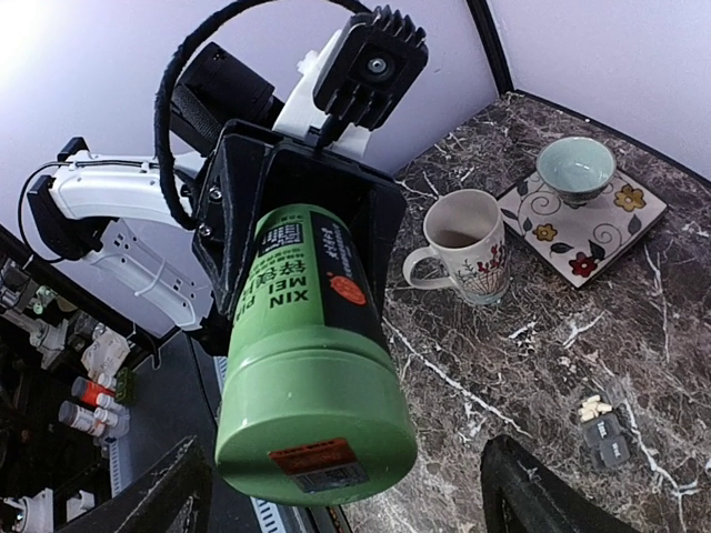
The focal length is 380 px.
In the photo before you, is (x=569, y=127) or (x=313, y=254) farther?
(x=569, y=127)

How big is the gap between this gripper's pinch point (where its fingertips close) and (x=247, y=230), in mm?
87

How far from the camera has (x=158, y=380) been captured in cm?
73.2

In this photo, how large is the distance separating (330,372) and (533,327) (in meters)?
0.435

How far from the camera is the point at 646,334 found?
35.2cm

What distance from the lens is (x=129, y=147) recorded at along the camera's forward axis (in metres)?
0.555

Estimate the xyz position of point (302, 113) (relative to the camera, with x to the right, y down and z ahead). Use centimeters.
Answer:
(-2.2, -8.0, 18.6)

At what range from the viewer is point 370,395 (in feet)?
0.257

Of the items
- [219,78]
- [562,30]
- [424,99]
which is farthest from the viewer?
[424,99]

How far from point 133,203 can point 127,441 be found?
2.026ft

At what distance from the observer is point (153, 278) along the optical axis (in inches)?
18.15

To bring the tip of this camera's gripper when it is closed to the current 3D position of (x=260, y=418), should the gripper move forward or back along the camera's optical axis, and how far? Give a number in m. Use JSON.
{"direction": "back", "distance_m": 0.021}

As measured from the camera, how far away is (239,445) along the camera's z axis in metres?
0.076

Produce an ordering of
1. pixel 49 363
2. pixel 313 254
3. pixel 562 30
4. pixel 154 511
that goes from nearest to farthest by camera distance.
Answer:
pixel 154 511, pixel 313 254, pixel 562 30, pixel 49 363

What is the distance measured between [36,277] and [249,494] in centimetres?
75.5

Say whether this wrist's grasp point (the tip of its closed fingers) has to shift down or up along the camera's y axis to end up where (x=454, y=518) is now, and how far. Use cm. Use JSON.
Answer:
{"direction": "down", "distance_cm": 22.8}

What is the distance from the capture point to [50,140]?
482mm

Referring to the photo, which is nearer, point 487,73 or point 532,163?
point 532,163

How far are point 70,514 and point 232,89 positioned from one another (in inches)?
38.99

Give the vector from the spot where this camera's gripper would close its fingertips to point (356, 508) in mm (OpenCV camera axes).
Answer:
(13, 247, 315)

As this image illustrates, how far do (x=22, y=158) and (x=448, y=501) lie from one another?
813 mm

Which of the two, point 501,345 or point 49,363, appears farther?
point 49,363

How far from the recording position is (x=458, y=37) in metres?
0.678

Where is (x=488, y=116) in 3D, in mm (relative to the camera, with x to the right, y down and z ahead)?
(299, -316, 715)

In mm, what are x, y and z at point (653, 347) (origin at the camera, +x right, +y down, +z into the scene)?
(363, 94, 339)

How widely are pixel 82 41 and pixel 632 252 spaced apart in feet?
2.826

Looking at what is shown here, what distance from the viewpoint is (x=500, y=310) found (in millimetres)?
475
